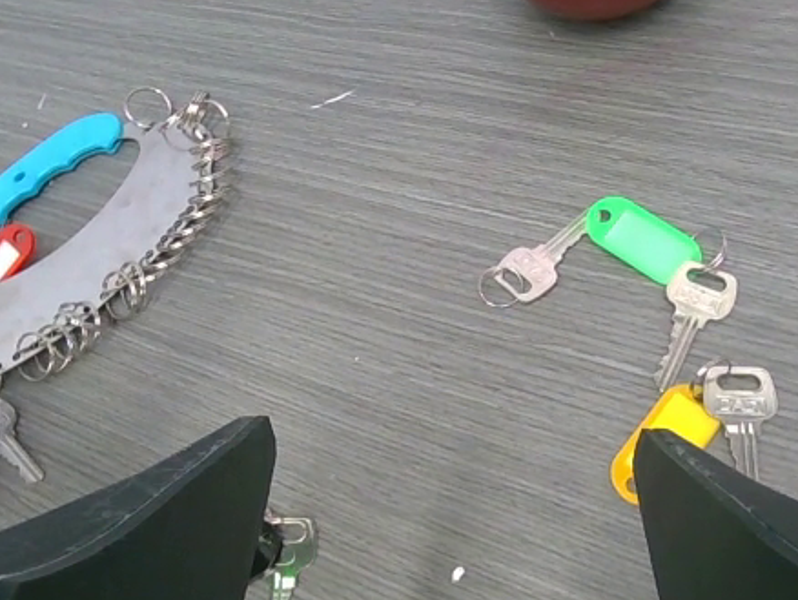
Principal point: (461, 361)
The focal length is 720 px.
**Estimate the camera-relative 3D coordinates of the red-tagged key. Units: m. Axes: x right, y up, z forward.**
(-0.224, 0.058, 0.352)

**I need the 3D location of the green tag in the camera's coordinate frame (x right, y up, z forward). What is it in m?**
(0.065, 0.051, 0.279)

